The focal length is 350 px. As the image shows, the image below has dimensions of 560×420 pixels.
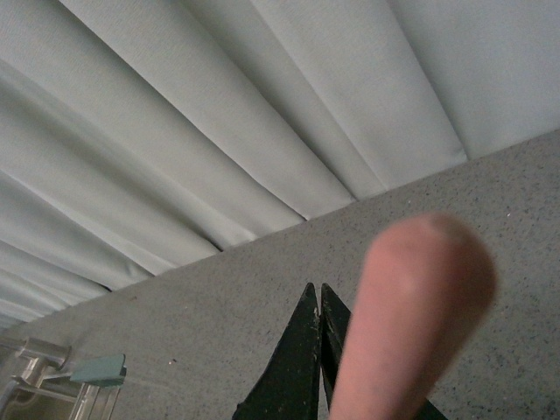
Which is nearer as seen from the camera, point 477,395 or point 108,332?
point 477,395

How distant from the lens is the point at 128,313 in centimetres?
68.2

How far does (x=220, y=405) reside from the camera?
0.42 meters

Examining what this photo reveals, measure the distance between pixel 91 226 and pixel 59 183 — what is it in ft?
0.36

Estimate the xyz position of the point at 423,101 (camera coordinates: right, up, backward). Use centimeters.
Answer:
(13.9, 10.9, -33.4)

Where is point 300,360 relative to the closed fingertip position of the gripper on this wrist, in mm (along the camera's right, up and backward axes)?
(-4, -6, 32)

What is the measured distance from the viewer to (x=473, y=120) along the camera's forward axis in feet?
1.21

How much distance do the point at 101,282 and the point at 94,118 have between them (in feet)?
1.52

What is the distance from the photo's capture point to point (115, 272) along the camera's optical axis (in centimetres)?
68.8

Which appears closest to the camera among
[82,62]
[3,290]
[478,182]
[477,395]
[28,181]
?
[477,395]

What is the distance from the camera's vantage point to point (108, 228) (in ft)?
1.84

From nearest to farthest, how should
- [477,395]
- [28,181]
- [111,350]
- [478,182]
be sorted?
[477,395] → [478,182] → [28,181] → [111,350]

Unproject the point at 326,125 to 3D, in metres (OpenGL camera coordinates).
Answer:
(0.051, 0.098, -0.383)

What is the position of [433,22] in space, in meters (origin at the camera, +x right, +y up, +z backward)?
(0.133, 0.167, -0.299)

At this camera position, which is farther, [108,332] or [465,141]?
[108,332]

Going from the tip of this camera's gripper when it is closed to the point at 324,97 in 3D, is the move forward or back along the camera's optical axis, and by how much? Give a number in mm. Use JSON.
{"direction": "forward", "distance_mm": 225}

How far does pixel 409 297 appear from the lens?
0.250 feet

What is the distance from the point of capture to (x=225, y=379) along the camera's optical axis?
0.44 metres

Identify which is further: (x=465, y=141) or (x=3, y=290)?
(x=3, y=290)

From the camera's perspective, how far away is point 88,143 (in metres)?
0.47

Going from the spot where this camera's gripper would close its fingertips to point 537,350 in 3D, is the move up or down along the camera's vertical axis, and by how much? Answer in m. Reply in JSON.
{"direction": "down", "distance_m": 0.080}

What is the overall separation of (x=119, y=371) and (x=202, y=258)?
23.6 centimetres

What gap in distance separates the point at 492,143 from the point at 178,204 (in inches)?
17.03

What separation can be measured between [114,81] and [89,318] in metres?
0.63

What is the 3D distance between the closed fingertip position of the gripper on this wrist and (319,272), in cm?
34.3

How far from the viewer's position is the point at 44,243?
23.97 inches

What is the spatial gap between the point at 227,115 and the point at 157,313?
0.42 metres
